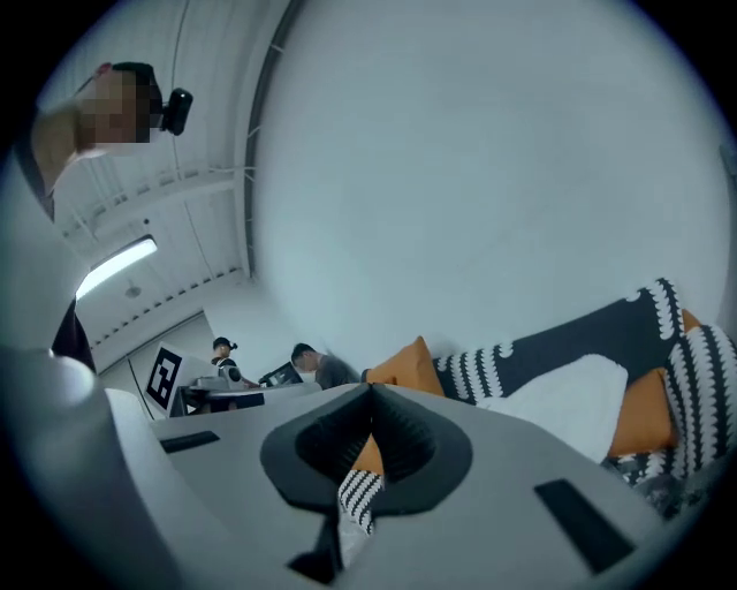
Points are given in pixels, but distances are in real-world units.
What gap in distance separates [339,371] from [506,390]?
126.9cm

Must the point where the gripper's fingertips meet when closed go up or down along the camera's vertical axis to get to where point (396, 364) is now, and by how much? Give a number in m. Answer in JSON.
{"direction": "down", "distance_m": 0.226}

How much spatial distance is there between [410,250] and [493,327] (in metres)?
0.403

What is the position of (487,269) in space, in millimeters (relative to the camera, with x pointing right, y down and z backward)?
(342, -94, -470)

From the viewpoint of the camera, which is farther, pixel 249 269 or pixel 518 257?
pixel 249 269

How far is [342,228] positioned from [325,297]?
1.880 feet

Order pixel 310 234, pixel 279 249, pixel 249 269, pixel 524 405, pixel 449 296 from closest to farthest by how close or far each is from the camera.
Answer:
pixel 524 405, pixel 449 296, pixel 310 234, pixel 279 249, pixel 249 269

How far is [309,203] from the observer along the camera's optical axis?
36.63 inches

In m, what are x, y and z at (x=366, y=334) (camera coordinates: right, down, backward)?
(-0.048, 0.217, -1.075)

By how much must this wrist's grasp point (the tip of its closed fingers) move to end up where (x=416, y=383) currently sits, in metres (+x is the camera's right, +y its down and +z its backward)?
(0.164, 0.260, -0.505)

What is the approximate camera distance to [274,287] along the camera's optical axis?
2.148 meters

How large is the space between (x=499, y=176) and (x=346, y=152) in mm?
610

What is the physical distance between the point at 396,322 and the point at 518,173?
2.416ft

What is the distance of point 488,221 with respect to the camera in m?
0.412

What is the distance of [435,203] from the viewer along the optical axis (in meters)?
0.492

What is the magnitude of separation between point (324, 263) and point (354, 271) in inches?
11.22

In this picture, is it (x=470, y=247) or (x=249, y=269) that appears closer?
(x=470, y=247)

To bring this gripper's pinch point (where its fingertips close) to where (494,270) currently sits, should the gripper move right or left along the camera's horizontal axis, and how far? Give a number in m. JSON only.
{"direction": "right", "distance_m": 0.364}

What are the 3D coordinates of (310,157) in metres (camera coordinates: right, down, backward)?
(-0.348, -0.777, -0.763)

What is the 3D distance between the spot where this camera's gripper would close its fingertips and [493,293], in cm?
54.0

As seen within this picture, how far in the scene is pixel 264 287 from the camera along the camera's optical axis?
2.671 metres

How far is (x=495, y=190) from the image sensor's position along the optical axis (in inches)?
14.29

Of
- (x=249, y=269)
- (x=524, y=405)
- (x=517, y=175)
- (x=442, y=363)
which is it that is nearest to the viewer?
(x=517, y=175)

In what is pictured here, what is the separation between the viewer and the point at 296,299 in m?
1.693

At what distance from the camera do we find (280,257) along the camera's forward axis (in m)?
1.592

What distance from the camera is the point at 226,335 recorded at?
7.709ft

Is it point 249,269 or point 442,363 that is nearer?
point 442,363
